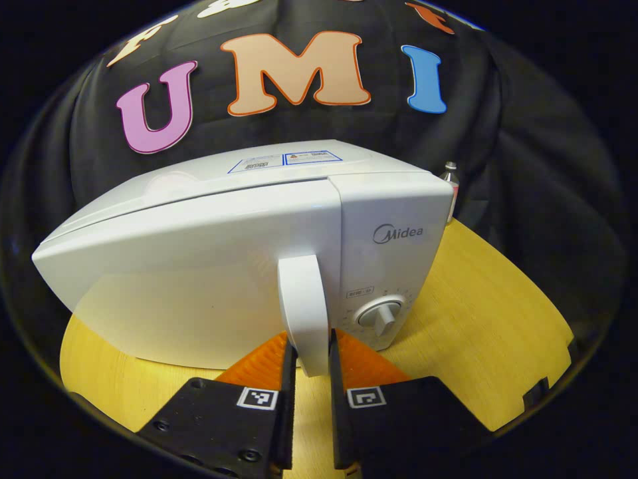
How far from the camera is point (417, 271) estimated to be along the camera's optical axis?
137mm

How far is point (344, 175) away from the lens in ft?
0.367

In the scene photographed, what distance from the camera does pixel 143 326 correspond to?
128 mm

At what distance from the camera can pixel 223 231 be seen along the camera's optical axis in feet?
0.303

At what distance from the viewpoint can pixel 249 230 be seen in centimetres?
9.5

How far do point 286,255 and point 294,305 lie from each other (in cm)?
2.9

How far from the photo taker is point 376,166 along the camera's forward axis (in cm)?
13.0

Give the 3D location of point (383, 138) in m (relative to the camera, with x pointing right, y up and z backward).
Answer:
(0.172, 0.302, -0.488)

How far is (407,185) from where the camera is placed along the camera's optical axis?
101 mm

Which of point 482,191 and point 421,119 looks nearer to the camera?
point 421,119

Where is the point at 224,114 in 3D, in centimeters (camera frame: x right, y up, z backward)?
(-21.9, 33.8, -38.6)

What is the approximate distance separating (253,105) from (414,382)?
564 mm

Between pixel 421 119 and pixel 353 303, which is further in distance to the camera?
pixel 421 119

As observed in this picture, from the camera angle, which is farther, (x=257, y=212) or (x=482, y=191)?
(x=482, y=191)

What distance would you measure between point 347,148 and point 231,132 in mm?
365

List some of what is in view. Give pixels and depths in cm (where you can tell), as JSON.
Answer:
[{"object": "blue-bordered label sticker", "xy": [288, 160], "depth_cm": 15.4}, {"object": "silver cap", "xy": [451, 166], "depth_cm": 41.6}, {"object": "white upright door handle", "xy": [304, 313], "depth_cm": 9.5}, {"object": "pale wooden table", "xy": [484, 319]}, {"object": "white round dial", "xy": [381, 316], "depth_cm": 14.6}, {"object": "white microwave oven", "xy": [231, 266], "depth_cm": 10.4}]

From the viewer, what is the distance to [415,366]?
0.206 meters

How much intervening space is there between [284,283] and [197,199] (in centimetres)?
6.8
